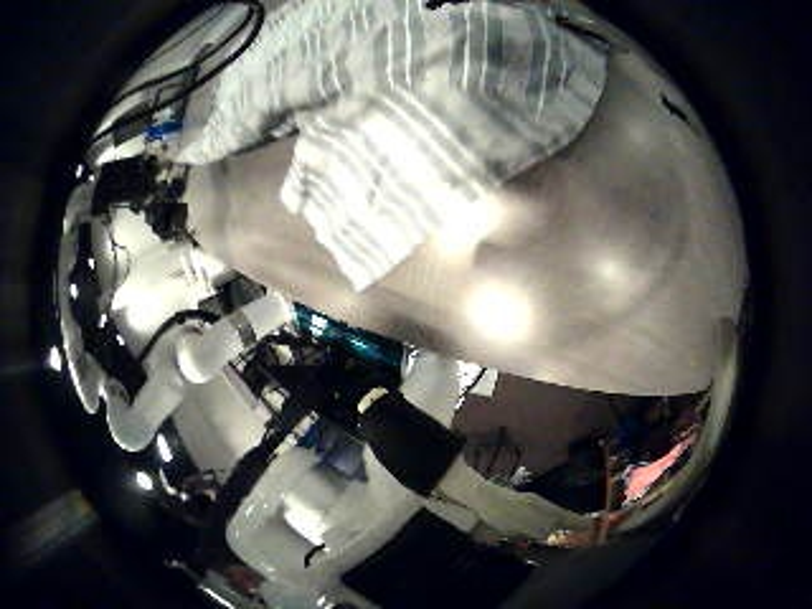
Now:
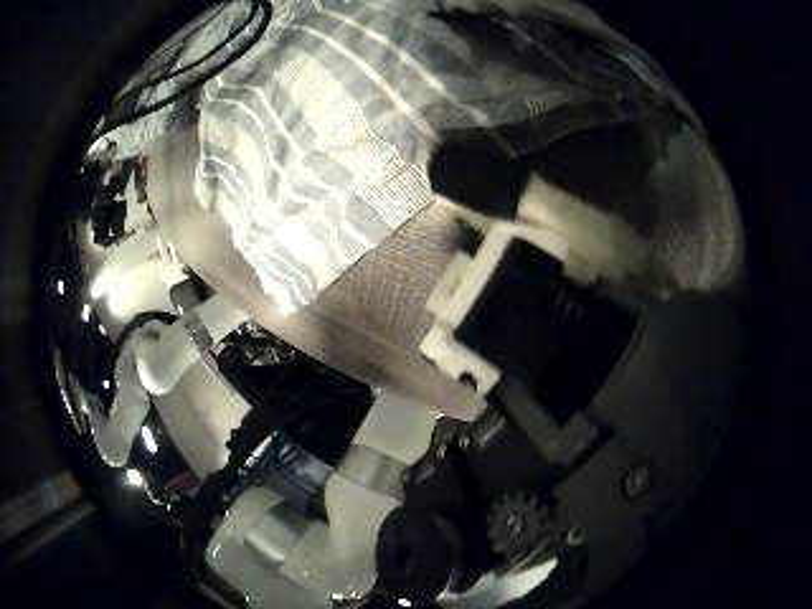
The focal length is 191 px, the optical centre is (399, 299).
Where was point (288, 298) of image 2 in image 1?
[364, 275]
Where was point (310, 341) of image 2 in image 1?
[374, 314]
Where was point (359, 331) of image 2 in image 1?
[415, 300]
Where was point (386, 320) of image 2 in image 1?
[436, 289]
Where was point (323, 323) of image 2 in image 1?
[388, 298]
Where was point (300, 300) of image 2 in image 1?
[376, 280]
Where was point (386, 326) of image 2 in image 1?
[436, 293]
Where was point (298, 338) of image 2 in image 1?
[359, 318]
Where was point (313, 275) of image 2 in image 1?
[391, 259]
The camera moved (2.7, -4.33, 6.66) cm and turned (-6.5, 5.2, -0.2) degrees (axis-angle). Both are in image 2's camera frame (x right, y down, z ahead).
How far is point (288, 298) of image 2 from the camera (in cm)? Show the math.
In image 1: (364, 275)
Lens distortion: too large to triangulate
Estimated depth ~ 13.0 cm
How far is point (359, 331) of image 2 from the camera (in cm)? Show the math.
In image 1: (415, 300)
Lens distortion: small
Without the rotation = (415, 300) rotated by (6.5, -5.2, 0.2) degrees = (398, 278)
Disparity in y = 278 - 331 = -53 px
Pixels from centre = 278 - 299 = -21 px
Depth = (focal length * move down - pixels from centre * move ahead) / disparity = (191 * (-4.33) - (-21) * 6.66) / (-53) = (-827.03 - (-139.86)) / (-53) = -687.17 / (-53) = 13.0 cm
